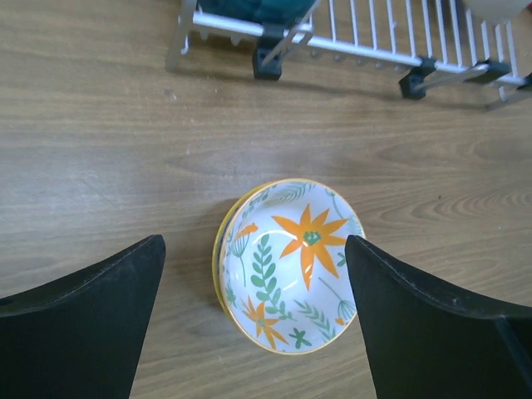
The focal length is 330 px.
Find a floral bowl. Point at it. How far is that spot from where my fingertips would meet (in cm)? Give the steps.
Where the fingertips would meet: at (254, 244), depth: about 14.9 cm
Floral bowl: at (283, 287), depth: about 26.8 cm
Ahead = object depth - fingertip depth = 26.8 - 14.9 = 11.9 cm
Right of the fingertips: about 1.9 cm
Down from the fingertips: about 5.0 cm
Total distance = sqrt(ahead^2 + right^2 + down^2) = sqrt(11.9^2 + 1.9^2 + 5.0^2) = 13.0 cm
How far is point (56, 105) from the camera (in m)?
0.234
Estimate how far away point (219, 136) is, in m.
0.280
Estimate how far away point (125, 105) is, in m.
0.252
